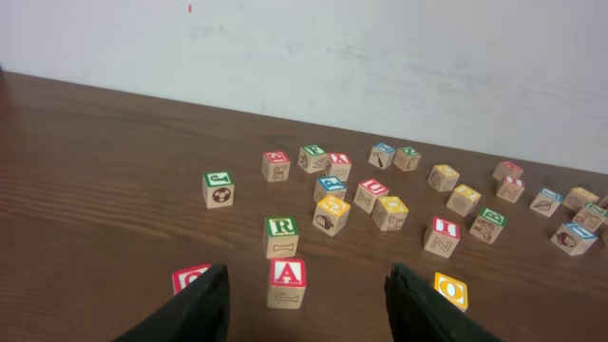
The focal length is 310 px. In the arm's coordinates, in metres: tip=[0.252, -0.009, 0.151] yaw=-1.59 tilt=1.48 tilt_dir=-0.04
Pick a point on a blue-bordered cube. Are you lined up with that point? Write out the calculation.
Blue-bordered cube: pixel (331, 186)
Where the gripper would land if it went straight down: below the image
Offset right in the image ≈ 0.057 m
Offset up in the image ≈ 0.254 m
Image right, in the arm's axes = (cos(yaw), sin(yaw)) = (cos(-1.59), sin(-1.59)) = (-0.019, -1.000)
Image up, in the arm's axes = (-sin(yaw), cos(yaw)) = (1.000, -0.019)
Move = offset right × image right + offset up × image up = 0.057 × (-0.019, -1.000) + 0.254 × (1.000, -0.019) = (0.253, -0.062) m
Goal = tip + move = (0.252, -0.009) + (0.253, -0.062) = (0.505, -0.071) m
Length of the move = √(0.253² + (-0.062)²) = 0.260 m
Lined up (within 0.02 m)? 0.260 ≥ 0.02, so no
